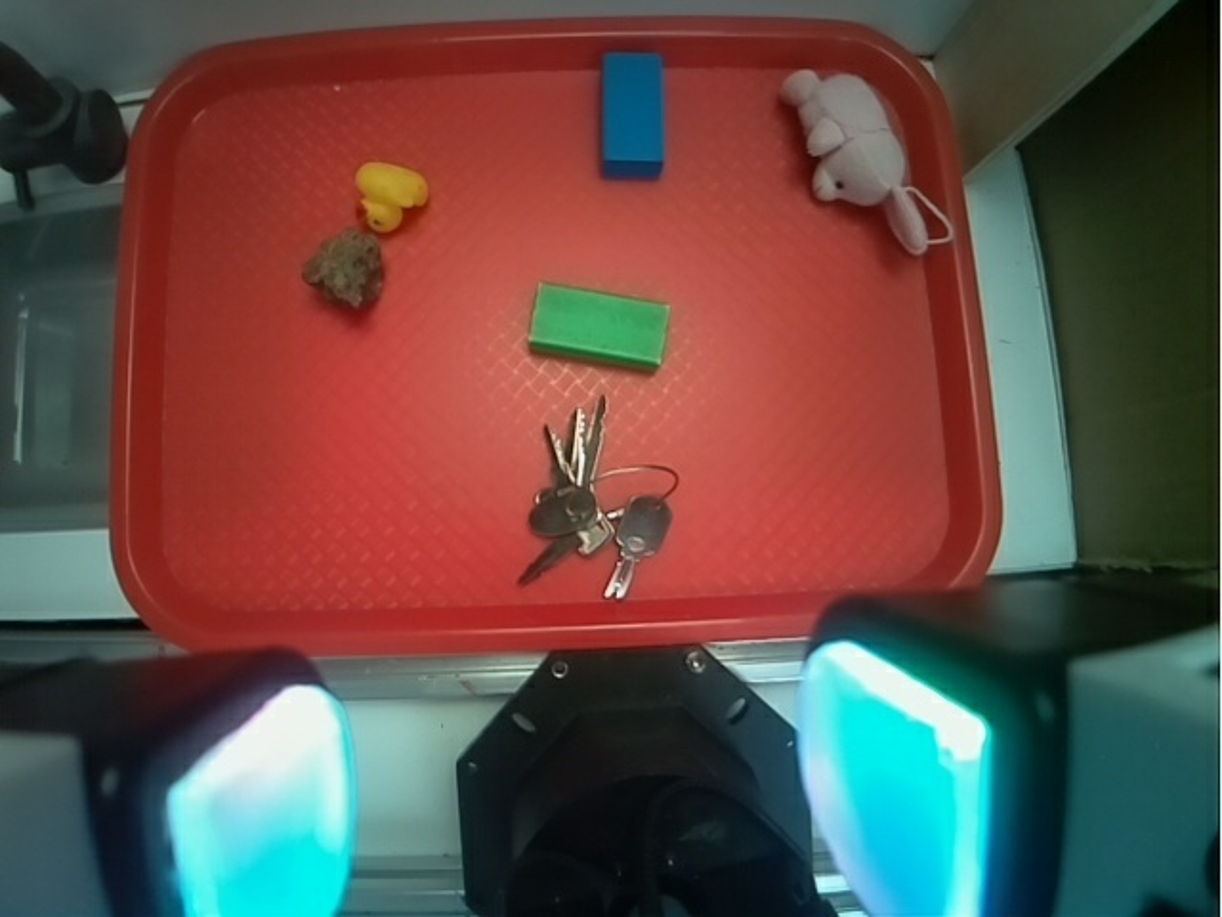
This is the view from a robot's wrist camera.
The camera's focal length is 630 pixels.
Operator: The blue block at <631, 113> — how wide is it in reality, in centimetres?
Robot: 3.0
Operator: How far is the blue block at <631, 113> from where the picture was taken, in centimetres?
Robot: 29.8
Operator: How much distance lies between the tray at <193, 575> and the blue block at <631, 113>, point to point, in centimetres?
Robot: 30.1
